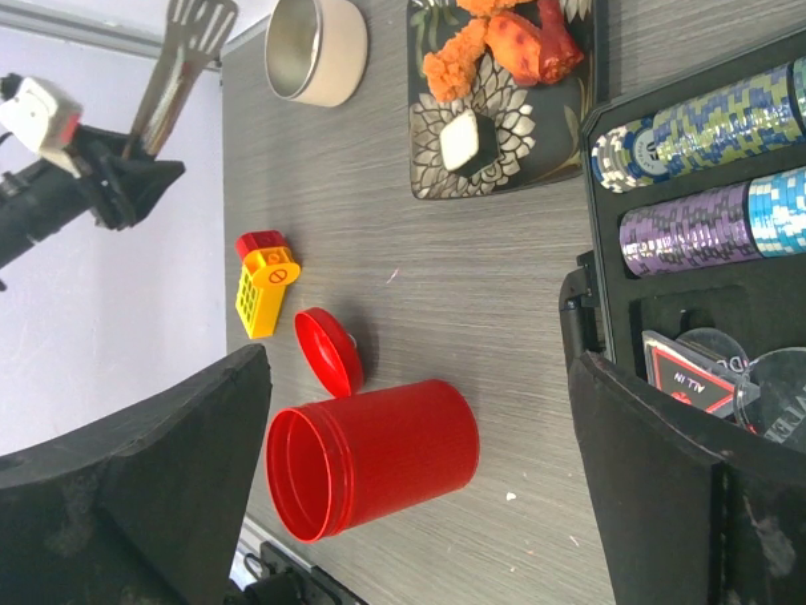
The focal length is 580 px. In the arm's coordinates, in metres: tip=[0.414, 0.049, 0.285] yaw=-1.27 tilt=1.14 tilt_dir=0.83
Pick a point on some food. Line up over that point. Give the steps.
Food: at (454, 63)
Going straight down, the gripper lands at: (739, 333)
Gap right in the image: about -0.215 m
Gap up in the image: about 0.213 m
Image right, in the arm's axes = (cos(yaw), sin(yaw)) = (cos(-1.27), sin(-1.27)) = (0.296, -0.955)
Image up, in the arm's axes = (-sin(yaw), cos(yaw)) = (0.955, 0.296)
Move = gap right * image right + gap up * image up = -0.215 * (0.296, -0.955) + 0.213 * (0.955, 0.296) = (0.140, 0.268) m
Target = tip + move = (0.414, 0.049) + (0.140, 0.268) = (0.554, 0.317) m
Length of the move = sqrt(0.140^2 + 0.268^2) = 0.302 m
Lined up before moving (within 0.02 m)? 0.302 >= 0.02, so no
